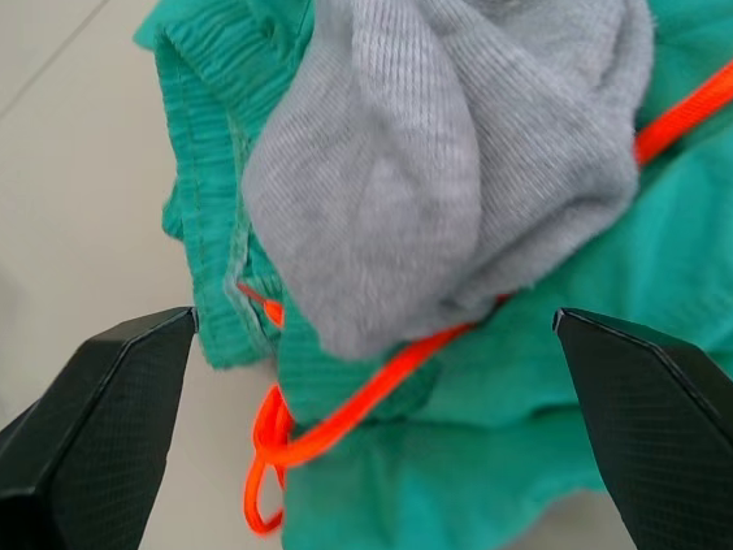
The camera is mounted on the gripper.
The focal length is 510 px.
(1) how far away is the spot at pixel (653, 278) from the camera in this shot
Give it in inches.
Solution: ~4.4 in.
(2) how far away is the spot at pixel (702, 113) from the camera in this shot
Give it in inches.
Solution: ~4.3 in.
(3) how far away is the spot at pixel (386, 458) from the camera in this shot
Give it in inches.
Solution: ~5.8 in.
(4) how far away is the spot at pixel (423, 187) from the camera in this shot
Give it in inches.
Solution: ~3.3 in.
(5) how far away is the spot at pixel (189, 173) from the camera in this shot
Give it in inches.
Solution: ~7.9 in.
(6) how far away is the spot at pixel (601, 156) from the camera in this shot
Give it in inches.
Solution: ~3.5 in.
